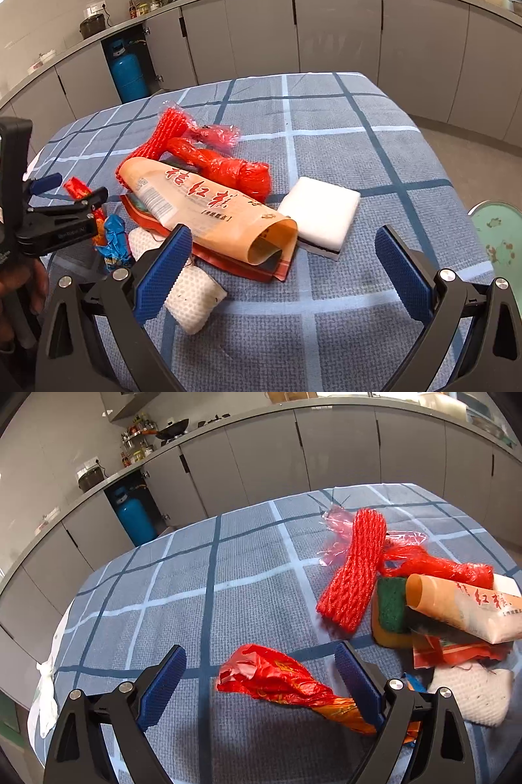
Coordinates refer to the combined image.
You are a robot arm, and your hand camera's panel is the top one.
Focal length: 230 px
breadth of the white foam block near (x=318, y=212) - 0.057 meters
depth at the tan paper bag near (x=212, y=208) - 0.152 meters
